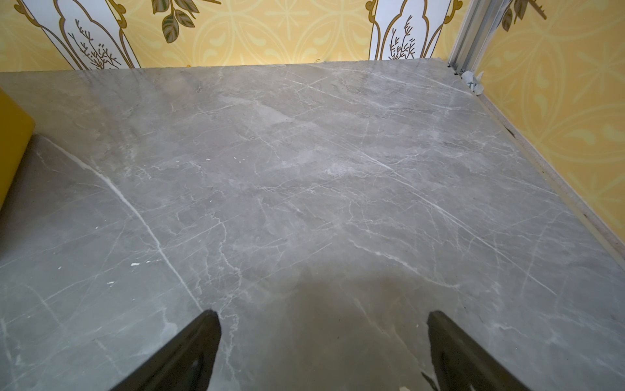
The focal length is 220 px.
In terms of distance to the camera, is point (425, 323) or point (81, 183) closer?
point (425, 323)

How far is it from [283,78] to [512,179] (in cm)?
33.1

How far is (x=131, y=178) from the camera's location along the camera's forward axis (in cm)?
22.5

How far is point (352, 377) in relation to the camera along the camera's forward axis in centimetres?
13.0

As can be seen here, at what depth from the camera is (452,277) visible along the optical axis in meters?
0.17

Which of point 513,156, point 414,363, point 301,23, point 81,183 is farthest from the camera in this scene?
point 301,23

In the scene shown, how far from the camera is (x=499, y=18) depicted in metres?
0.36

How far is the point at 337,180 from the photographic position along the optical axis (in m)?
0.22

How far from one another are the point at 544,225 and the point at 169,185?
35.1cm

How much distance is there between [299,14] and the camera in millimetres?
378

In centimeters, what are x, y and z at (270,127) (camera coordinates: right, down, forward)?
(-6.1, -8.1, 27.7)

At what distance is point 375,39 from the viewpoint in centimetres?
41.2

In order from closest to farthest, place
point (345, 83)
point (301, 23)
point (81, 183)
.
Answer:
point (81, 183)
point (345, 83)
point (301, 23)

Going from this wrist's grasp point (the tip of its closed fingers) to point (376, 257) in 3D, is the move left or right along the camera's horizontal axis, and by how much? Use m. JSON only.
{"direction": "right", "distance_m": 0.045}

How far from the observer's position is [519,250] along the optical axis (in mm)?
178

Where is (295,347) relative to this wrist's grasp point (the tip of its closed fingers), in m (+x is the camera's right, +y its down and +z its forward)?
(-0.016, 0.038, 0.044)

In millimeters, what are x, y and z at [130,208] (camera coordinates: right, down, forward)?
(-174, 10, 203)

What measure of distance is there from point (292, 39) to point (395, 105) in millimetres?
237

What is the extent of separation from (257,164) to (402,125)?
0.605 feet

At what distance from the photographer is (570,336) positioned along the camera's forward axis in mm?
142

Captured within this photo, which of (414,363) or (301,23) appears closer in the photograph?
(414,363)

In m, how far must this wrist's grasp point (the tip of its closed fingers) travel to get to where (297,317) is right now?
0.06

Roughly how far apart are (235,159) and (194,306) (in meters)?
0.14

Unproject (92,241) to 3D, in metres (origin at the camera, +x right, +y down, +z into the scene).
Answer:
(-0.190, 0.035, 0.183)

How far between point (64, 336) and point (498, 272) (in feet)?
1.00

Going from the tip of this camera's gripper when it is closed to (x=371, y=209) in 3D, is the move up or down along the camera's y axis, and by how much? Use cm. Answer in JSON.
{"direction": "up", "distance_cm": 3.9}

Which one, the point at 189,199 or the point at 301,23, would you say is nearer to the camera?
the point at 189,199
